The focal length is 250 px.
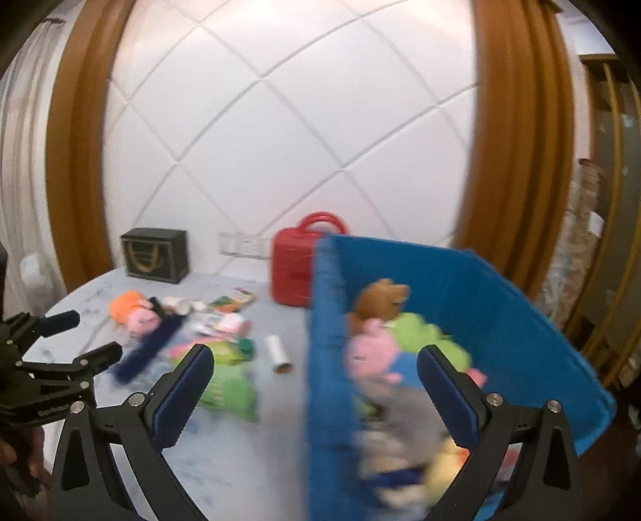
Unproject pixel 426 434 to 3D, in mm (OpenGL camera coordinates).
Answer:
(127, -185, -220)

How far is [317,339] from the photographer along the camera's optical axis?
0.254 m

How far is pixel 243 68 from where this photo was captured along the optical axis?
1.911 feet

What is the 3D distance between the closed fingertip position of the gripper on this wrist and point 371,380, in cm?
29.2

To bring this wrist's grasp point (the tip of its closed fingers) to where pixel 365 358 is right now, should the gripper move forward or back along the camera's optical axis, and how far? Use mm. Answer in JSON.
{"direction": "forward", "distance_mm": 263}

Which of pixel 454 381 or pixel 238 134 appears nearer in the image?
pixel 454 381

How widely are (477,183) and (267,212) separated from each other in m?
0.705

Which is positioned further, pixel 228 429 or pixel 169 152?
pixel 169 152

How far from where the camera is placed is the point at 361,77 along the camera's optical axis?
0.593 metres

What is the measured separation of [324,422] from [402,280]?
1.663 feet

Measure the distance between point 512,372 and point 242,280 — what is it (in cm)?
88.1

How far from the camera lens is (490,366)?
1.302ft

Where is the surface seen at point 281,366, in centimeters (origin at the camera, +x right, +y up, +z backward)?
(-8.1, -21.6, -54.4)

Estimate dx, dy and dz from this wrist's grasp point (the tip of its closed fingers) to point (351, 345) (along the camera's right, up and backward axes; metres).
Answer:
(0.061, -0.091, -0.294)

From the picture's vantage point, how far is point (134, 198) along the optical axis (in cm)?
78.2

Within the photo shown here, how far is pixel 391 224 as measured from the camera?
809 mm

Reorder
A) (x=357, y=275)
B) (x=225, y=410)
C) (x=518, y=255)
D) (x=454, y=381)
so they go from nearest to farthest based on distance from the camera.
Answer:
(x=454, y=381)
(x=225, y=410)
(x=357, y=275)
(x=518, y=255)

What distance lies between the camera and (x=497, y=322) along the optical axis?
0.409 meters

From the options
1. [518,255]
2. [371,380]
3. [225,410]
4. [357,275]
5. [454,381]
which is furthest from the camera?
[518,255]

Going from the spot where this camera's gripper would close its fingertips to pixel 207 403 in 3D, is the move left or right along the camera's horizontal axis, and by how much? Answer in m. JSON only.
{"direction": "left", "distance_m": 0.219}

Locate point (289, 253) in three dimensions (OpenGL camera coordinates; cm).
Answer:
(-7.6, 5.6, -69.7)

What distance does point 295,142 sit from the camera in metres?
0.705

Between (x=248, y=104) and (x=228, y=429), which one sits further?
(x=248, y=104)

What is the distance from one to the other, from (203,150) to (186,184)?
14.2 cm

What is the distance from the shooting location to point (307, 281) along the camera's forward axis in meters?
0.726

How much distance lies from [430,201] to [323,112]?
0.464 meters

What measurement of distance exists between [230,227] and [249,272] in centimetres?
18.5
